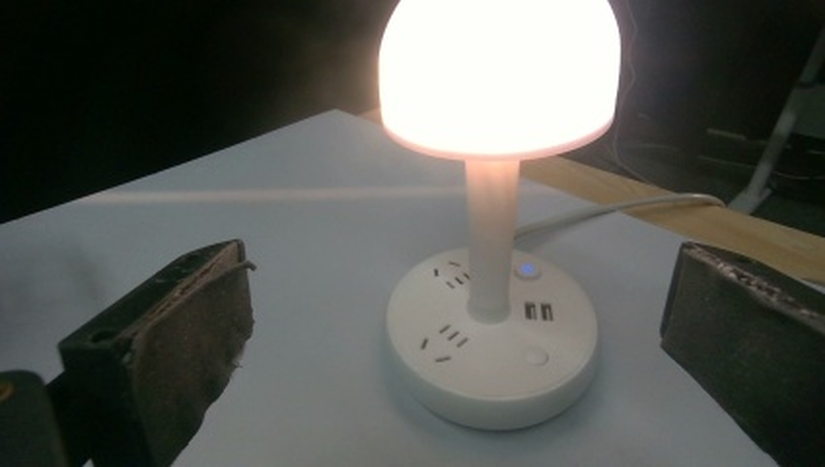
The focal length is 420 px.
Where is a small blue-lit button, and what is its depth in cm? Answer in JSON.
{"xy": [528, 271], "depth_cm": 25.6}
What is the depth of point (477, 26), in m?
0.132
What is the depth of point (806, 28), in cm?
121.2
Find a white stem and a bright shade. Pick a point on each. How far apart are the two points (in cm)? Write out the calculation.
White stem: at (491, 174), depth ~ 17.3 cm
Bright shade: at (499, 67), depth ~ 13.3 cm
Difference across the image ~ 2.9 cm
Depth difference = 17.3 - 13.3 = 4.0 cm
Straight-line distance = sqrt(difference across the image**2 + depth difference**2) = sqrt(2.9**2 + 4.0**2) = 4.9 cm
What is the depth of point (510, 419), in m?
0.197
